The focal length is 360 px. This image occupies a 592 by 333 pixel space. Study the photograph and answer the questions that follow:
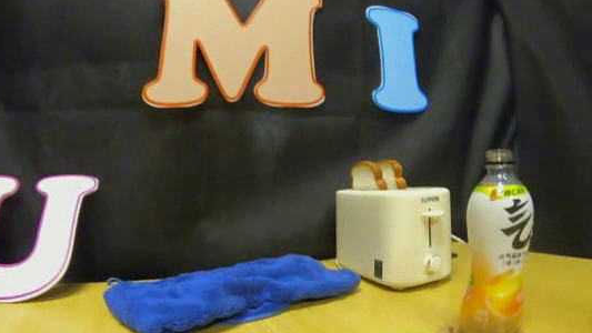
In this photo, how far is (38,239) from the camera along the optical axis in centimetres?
45.3

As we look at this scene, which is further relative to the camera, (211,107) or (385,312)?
(211,107)

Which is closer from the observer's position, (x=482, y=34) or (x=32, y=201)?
(x=32, y=201)

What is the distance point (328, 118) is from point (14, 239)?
674 mm

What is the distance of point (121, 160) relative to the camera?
58.1 centimetres

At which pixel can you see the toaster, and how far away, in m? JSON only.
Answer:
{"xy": [393, 238], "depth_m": 0.491}

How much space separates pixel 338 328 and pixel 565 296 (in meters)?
0.32

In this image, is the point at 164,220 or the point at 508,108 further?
the point at 508,108

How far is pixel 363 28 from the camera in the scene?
0.77 m

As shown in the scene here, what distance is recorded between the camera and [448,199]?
0.51m

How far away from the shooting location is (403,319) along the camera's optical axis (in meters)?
0.36

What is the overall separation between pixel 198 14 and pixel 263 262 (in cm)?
52.2

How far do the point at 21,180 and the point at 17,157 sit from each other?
0.05m

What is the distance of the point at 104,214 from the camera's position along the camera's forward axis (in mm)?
571

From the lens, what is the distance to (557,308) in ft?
1.06

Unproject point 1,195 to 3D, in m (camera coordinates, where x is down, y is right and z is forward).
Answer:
(0.045, -0.506, 0.454)

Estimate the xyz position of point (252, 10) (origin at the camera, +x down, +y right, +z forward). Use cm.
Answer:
(-36.1, -8.9, 65.6)

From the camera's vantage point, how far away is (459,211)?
2.763ft
